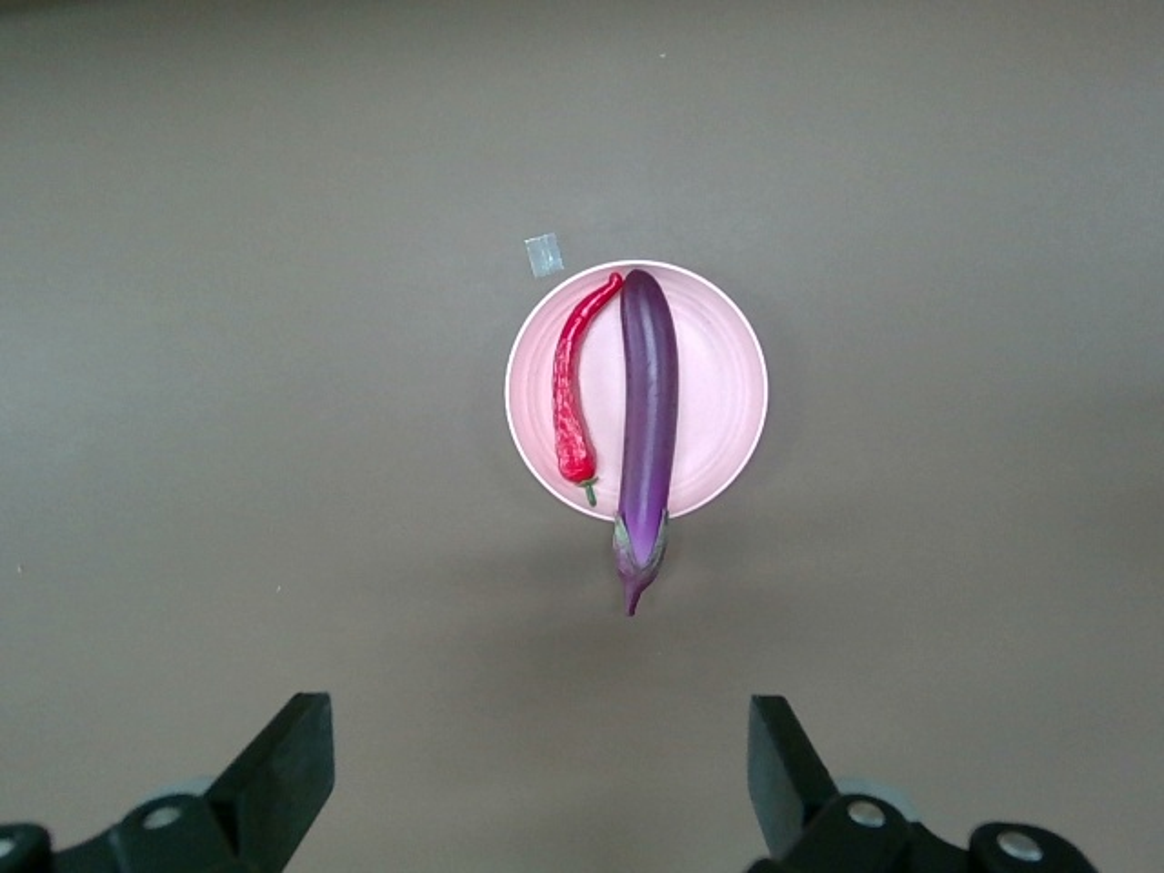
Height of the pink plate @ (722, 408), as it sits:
2.3 centimetres
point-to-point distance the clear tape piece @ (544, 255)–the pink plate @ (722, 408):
18.3 centimetres
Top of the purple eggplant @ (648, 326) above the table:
4.8 centimetres
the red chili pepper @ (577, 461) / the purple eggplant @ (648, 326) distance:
11.3 centimetres
